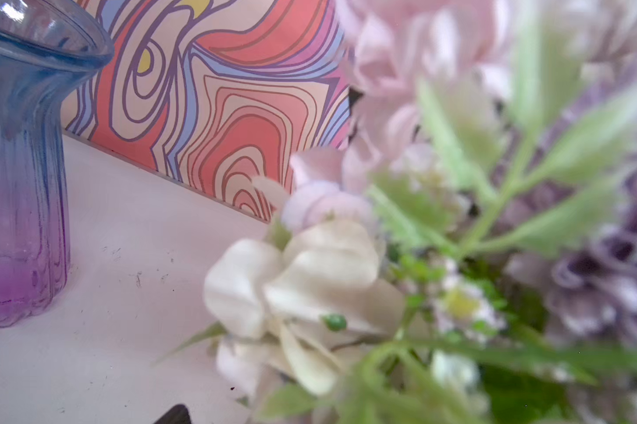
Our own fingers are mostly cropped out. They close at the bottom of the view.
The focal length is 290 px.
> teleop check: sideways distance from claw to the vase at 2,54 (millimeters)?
Left by 146 millimetres
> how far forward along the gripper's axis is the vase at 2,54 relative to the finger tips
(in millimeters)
Roughly 92 millimetres
